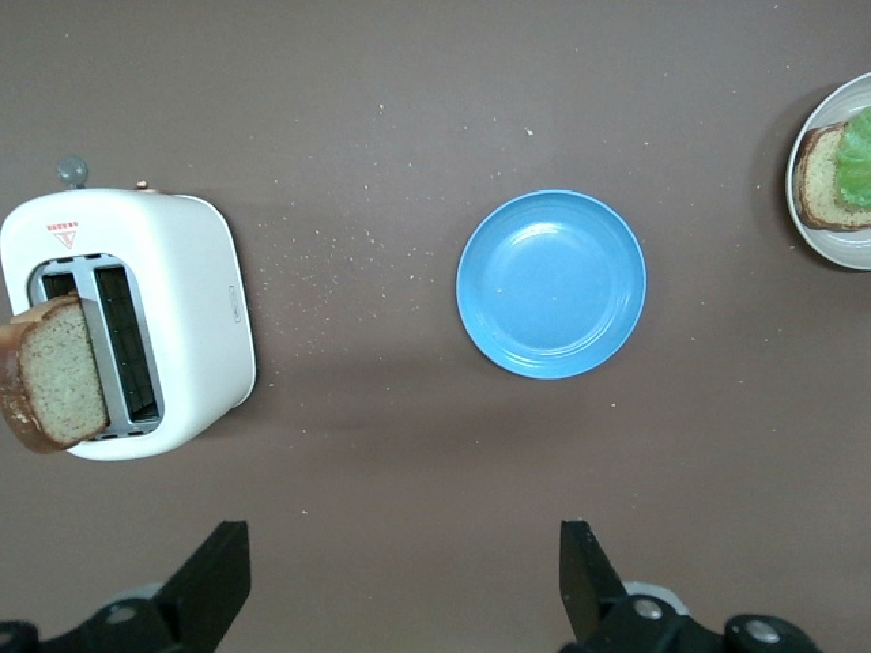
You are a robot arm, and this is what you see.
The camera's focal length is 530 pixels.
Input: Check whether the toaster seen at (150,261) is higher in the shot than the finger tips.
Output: Yes
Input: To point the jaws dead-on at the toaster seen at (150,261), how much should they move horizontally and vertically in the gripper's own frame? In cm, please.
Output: Left by 21.6cm and up by 9.5cm
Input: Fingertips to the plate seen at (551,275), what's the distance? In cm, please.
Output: 43.8cm
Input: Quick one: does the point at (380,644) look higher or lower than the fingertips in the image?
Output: Lower
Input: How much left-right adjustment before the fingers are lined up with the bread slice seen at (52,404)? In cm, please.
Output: Left by 26.6cm
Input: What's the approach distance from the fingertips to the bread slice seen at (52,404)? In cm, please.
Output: 20.8cm
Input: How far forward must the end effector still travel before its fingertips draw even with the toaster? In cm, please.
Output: 25.3cm
